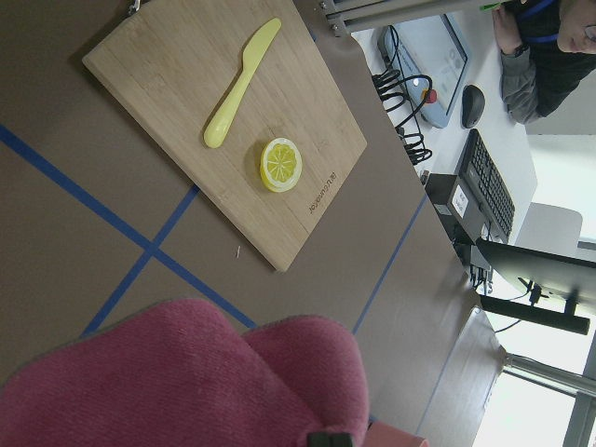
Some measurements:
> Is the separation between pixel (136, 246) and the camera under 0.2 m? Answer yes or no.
no
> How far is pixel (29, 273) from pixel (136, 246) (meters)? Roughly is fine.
around 0.10 m
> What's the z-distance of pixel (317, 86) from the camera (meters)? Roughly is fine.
around 0.56 m
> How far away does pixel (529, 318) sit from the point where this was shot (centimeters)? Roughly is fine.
around 110 cm
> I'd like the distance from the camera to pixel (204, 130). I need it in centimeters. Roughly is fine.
around 45 cm
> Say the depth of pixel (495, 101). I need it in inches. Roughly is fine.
around 48 in
